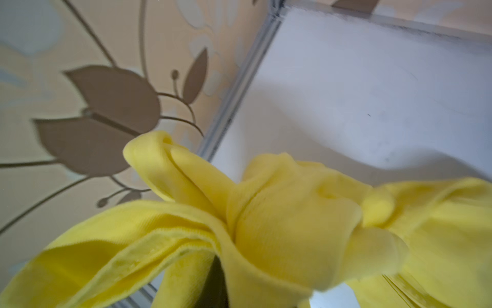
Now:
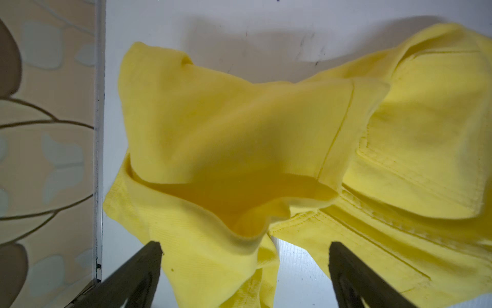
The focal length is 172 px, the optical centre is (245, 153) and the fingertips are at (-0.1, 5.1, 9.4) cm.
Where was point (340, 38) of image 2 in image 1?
[404, 154]
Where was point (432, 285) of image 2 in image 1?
out of view
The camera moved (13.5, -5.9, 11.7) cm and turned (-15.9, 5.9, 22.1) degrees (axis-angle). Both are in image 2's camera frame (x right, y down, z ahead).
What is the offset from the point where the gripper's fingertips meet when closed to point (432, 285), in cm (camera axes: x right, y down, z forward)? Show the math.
Match in image 1: out of view, so can't triangulate
Depth: about 17.6 cm
Right of the camera: about 19.3 cm
Down from the camera: about 12.6 cm
From the fingertips = (right, down, depth) - fingertips = (19.3, 12.6, 17.6) - (-0.1, 5.1, 9.4) = (19.4, 7.5, 8.2) cm
Between the fingers? no
